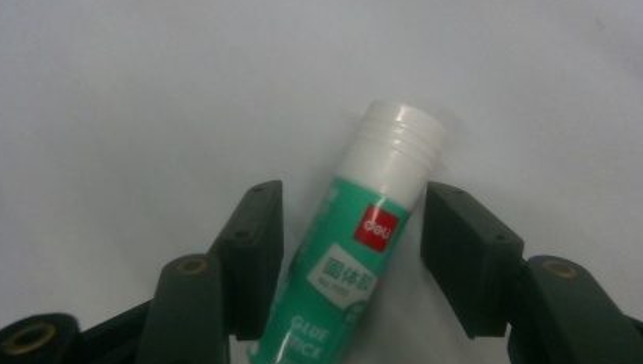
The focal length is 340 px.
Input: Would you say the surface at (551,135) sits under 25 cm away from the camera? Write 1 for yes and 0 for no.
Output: 1
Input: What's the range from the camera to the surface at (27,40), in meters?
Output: I'd estimate 0.151 m.
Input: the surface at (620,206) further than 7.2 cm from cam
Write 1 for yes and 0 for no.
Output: 1
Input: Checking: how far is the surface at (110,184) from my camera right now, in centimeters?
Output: 13.3 cm or so.
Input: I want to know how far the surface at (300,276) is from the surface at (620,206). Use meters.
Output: That's roughly 0.098 m.
